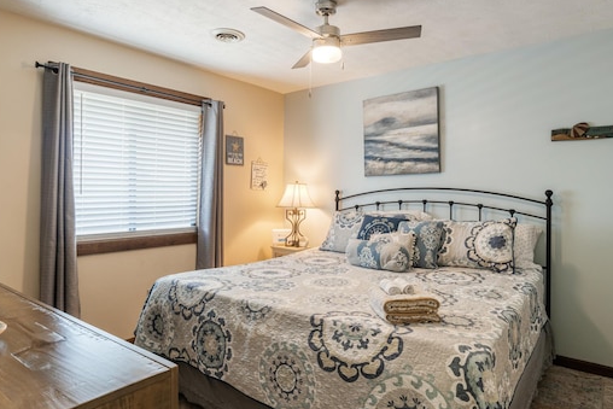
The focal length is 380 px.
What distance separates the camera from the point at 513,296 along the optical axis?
204 centimetres

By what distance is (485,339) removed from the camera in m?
1.45

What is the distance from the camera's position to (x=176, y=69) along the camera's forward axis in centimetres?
349

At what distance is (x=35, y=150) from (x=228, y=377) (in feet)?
6.82

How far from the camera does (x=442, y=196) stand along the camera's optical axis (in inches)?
136

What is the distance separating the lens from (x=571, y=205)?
9.28 ft

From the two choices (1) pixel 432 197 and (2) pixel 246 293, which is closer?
(2) pixel 246 293

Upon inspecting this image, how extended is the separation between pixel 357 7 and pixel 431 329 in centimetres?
197

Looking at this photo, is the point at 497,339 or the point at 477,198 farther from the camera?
the point at 477,198

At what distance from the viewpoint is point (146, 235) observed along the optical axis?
130 inches

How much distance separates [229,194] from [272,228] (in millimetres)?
737

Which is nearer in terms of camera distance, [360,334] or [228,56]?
[360,334]

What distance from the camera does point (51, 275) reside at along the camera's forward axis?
2609 mm

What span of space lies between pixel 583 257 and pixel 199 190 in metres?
3.26

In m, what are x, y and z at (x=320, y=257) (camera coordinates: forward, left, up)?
(3.18, -0.12, -0.44)

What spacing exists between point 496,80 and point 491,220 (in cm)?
116

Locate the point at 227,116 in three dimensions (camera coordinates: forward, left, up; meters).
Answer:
(3.95, 0.81, 0.91)

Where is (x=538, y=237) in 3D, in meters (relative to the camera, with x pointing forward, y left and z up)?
(2.94, -1.80, -0.25)

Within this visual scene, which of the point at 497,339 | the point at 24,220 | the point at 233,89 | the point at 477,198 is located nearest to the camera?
the point at 497,339

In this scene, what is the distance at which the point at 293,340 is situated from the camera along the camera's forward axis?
1710mm

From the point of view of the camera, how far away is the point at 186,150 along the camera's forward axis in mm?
3662

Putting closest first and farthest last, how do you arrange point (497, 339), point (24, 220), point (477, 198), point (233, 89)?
1. point (497, 339)
2. point (24, 220)
3. point (477, 198)
4. point (233, 89)

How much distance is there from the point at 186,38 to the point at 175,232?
1676mm
